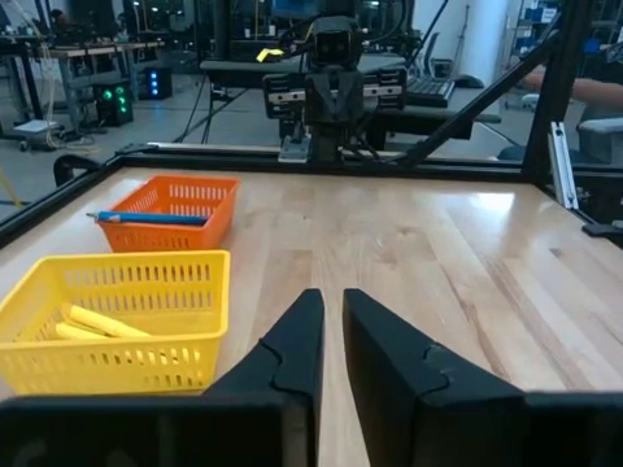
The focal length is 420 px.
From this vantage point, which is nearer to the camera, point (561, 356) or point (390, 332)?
point (390, 332)

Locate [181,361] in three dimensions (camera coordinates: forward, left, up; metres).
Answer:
(0.266, 0.084, -0.082)

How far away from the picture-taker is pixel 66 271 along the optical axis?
0.337 metres

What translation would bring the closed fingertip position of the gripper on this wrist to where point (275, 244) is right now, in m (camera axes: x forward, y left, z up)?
(0.386, 0.049, 0.007)

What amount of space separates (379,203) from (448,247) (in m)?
0.149

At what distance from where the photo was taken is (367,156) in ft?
2.506

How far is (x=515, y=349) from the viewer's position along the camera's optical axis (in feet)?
1.122

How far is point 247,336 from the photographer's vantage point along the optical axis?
0.343m

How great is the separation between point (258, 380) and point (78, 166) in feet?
2.371

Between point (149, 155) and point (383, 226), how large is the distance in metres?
0.458

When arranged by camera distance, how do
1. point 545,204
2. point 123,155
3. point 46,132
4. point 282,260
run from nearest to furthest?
1. point 282,260
2. point 545,204
3. point 123,155
4. point 46,132

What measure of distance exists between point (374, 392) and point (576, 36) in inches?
29.40

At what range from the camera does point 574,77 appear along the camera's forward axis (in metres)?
0.658

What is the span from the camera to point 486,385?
0.059m

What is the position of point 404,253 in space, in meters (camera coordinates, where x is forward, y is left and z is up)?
(0.483, -0.105, -0.023)

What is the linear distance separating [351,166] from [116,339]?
548mm

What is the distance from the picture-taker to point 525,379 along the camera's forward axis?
0.312 meters

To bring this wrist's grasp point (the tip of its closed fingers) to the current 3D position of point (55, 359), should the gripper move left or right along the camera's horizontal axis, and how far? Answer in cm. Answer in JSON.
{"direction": "left", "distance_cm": 16.5}

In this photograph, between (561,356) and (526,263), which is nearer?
(561,356)

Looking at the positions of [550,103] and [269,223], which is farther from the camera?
[550,103]

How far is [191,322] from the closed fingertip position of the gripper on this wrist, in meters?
0.270

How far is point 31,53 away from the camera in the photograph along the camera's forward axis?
3597 mm

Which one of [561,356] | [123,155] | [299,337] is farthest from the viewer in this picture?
[123,155]

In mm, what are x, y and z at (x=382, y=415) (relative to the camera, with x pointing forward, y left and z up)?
(74, -12, -32)

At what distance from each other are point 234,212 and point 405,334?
1.555 ft

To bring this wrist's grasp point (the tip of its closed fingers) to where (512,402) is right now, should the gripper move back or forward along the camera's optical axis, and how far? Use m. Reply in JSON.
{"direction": "back", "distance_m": 0.071}

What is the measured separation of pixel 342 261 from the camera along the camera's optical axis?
46.2 cm
